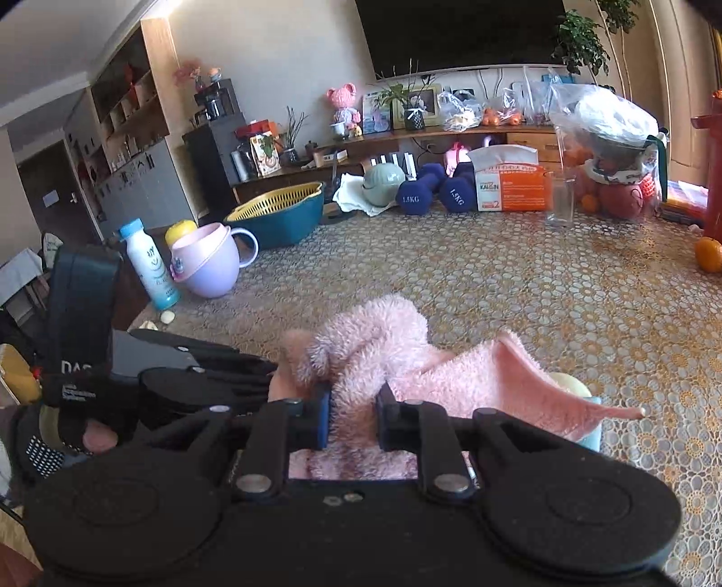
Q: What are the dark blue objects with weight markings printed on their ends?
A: Dumbbells
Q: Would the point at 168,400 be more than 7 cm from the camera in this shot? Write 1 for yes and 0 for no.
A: 1
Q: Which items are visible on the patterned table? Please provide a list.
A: Pink cloth, bottle, cups, basket, dumbbells, bagged fruit, orange
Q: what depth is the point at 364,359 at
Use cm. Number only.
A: 12.9
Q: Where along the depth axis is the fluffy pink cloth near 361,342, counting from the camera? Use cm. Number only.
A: 13.7
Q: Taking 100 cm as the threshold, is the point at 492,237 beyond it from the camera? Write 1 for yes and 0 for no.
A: 0
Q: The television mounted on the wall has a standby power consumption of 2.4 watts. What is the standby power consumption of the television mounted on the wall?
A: The standby power consumption of the television is 2.4 watts.
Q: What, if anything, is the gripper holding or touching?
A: The gripper is holding a fluffy pink cloth.
